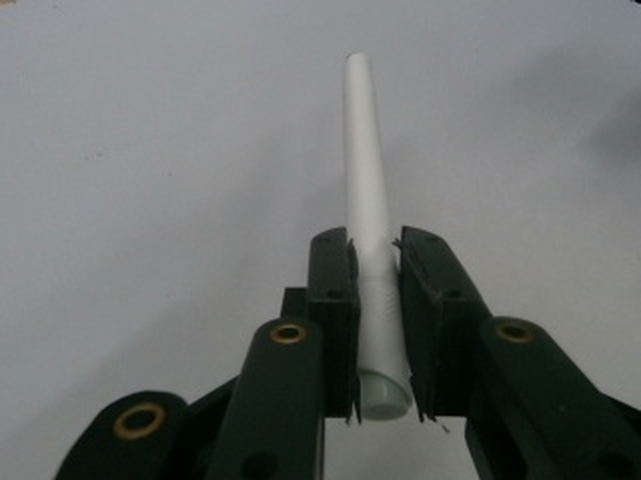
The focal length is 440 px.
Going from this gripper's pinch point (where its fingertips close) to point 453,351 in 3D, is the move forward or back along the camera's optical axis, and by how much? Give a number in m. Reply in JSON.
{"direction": "back", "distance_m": 0.041}

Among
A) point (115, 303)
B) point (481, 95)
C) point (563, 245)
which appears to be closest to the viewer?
point (115, 303)

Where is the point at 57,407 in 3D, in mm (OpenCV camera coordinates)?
(-87, 55, 144)

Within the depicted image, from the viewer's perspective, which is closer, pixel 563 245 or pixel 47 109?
pixel 563 245

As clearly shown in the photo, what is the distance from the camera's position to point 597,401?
5.4 cm

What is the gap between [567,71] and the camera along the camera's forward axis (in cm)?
29.0

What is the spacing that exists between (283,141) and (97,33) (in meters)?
0.16

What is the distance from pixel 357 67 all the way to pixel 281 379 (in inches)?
5.71

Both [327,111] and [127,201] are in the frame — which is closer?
[127,201]

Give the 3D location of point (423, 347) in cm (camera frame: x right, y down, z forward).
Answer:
(1.8, 1.9, 7.6)

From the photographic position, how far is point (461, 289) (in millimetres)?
74

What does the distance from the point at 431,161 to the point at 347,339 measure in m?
0.17

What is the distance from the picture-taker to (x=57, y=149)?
0.22 meters

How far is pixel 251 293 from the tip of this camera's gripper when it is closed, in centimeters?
7.4

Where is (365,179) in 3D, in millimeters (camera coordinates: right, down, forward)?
(12, -16, 112)

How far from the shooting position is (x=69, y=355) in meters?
0.15

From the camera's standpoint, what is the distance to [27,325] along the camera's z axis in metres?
0.16

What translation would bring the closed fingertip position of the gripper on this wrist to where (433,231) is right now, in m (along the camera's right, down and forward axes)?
(0.040, -0.012, 0.085)

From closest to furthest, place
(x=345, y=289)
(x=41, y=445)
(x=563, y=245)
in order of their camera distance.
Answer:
(x=345, y=289) < (x=41, y=445) < (x=563, y=245)

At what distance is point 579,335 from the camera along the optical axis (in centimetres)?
17.1

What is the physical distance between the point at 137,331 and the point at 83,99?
0.494ft

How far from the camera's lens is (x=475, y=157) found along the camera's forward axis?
0.23 meters

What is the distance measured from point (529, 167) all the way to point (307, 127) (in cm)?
12.1

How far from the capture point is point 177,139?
22.6cm

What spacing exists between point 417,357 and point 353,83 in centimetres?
11.6

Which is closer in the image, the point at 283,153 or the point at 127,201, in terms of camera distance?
the point at 127,201

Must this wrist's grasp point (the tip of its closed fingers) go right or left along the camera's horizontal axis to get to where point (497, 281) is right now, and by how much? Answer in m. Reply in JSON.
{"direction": "right", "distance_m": 0.064}
